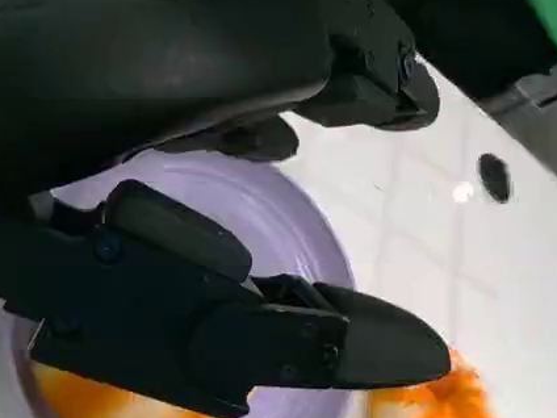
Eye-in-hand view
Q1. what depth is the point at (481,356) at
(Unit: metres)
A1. ~0.420 m

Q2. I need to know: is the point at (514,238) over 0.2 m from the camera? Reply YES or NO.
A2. YES

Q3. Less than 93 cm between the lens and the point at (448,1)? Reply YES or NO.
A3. YES

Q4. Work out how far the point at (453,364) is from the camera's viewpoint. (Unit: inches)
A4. ~14.2 in

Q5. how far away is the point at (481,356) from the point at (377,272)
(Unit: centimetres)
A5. ~12.9 cm

